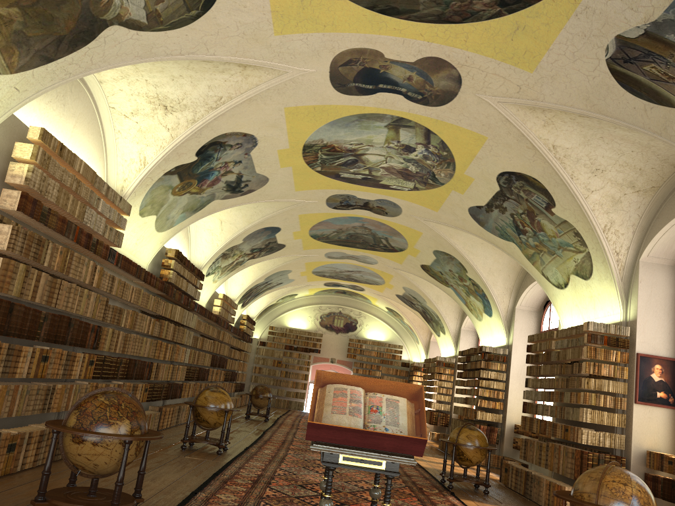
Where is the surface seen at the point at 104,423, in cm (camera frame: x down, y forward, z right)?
(171, 628, -251)

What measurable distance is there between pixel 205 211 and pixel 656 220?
10978mm

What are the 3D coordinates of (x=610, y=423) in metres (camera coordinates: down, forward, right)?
(3.12, 11.45, 5.35)

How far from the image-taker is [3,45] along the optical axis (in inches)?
281

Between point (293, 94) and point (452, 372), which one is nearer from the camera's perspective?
point (293, 94)

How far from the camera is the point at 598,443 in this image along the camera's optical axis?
37.3 ft

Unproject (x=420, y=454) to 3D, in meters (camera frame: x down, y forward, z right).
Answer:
(1.98, 6.11, 0.87)

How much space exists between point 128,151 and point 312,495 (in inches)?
301

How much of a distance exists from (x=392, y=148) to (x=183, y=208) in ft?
18.1

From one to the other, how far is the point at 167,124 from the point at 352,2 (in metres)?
4.77

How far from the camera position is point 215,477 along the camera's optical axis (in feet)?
32.5

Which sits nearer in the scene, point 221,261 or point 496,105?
point 496,105

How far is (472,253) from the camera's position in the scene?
1913cm

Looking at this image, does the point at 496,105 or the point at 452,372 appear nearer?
the point at 496,105

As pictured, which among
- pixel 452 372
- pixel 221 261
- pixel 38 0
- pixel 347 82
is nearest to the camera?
pixel 38 0

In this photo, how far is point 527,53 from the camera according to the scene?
909 cm

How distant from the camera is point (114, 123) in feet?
38.2

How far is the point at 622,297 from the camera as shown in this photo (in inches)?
485

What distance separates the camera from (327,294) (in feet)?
124

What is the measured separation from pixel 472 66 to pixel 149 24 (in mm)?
5221

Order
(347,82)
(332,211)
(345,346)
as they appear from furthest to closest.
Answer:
(345,346) → (332,211) → (347,82)

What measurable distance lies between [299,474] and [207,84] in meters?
7.70

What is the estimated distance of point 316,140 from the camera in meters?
13.7
